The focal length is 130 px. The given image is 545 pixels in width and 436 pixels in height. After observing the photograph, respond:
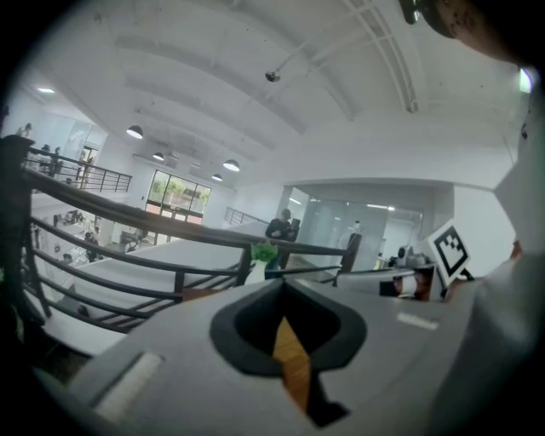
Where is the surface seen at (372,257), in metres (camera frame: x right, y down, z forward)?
(2.570, 1.214, 3.103)

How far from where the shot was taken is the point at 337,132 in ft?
7.88

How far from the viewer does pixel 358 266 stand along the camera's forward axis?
130.89 inches

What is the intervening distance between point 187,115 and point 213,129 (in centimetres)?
105.5

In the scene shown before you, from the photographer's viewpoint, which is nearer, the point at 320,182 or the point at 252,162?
the point at 320,182

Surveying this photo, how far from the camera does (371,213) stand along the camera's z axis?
340.8 centimetres

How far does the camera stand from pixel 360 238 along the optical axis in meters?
1.82

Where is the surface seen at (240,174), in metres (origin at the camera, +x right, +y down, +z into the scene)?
(-2.286, -2.232, 6.825)

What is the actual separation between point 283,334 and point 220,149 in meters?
6.41

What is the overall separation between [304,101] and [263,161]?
290.7 cm

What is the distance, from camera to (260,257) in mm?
608

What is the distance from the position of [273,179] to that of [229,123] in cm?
235.8

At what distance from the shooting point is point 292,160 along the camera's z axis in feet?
11.30

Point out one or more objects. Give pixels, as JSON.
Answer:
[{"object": "green plant", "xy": [255, 268]}]

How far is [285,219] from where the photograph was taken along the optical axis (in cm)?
246.6

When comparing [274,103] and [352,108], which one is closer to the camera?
[352,108]

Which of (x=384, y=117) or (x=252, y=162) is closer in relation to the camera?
(x=384, y=117)

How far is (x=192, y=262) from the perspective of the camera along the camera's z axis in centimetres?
186.3
